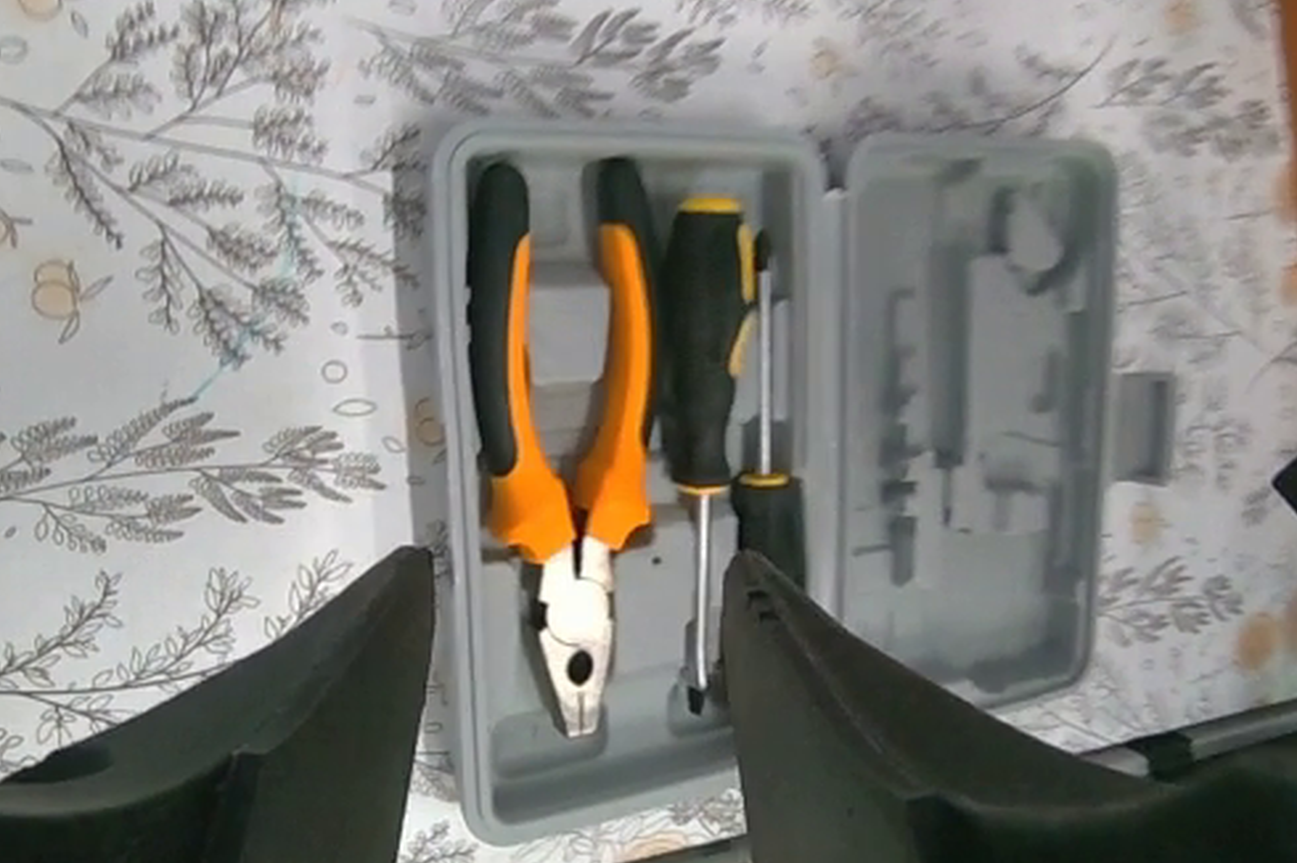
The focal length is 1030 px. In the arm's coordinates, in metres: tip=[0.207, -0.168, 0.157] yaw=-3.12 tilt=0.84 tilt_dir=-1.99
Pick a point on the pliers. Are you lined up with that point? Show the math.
Pliers: pixel (530, 506)
Spot straight below the gripper: (351, 442)
Error right in the picture ≈ 0.043 m
Error up in the picture ≈ -0.018 m
Picture right, in the arm's axes = (cos(yaw), sin(yaw)) = (cos(-3.12), sin(-3.12)) = (-1.000, -0.022)
Picture up, in the arm's axes = (-sin(yaw), cos(yaw)) = (0.022, -1.000)
Move = error right × picture right + error up × picture up = 0.043 × (-1.000, -0.022) + (-0.018) × (0.022, -1.000) = (-0.043, 0.017) m
New position = tip + move = (0.207, -0.168) + (-0.043, 0.017) = (0.164, -0.151) m
Length of the move = √((-0.043)² + 0.017²) = 0.046 m
Lined up (within 0.02 m)? 0.046 ≥ 0.02, so no
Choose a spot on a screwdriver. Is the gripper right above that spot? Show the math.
Screwdriver: pixel (708, 279)
Spot straight below the gripper: (351, 442)
Error right in the picture ≈ 0.092 m
Error up in the picture ≈ 0.044 m
Picture right, in the arm's axes = (cos(yaw), sin(yaw)) = (cos(-3.12), sin(-3.12)) = (-1.000, -0.022)
Picture up, in the arm's axes = (-sin(yaw), cos(yaw)) = (0.022, -1.000)
Move = error right × picture right + error up × picture up = 0.092 × (-1.000, -0.022) + 0.044 × (0.022, -1.000) = (-0.091, -0.046) m
New position = tip + move = (0.207, -0.168) + (-0.091, -0.046) = (0.116, -0.214) m
Length of the move = √((-0.091)² + (-0.046)²) = 0.102 m
Lined up (within 0.02 m)? 0.102 ≥ 0.02, so no
